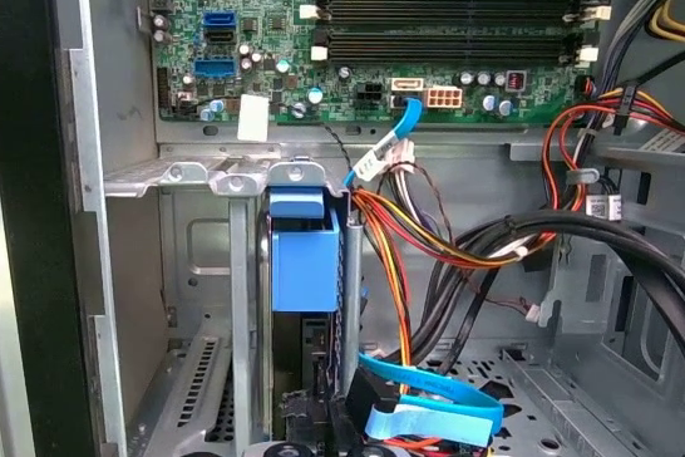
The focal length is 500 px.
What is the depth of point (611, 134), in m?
0.271
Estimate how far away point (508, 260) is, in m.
0.261
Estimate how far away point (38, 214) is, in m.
0.140
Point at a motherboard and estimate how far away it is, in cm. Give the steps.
Pixel: (384, 16)
Edge pixels: (152, 27), (597, 27)
Span in pixels = 597 - 152 = 445 px
Actual span: about 24.2 cm
Distance = focal length * actual span / span in pixels = 500 * 24.2 / 445 = 27.2 cm
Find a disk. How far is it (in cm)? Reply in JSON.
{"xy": [302, 259], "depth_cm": 16.0}
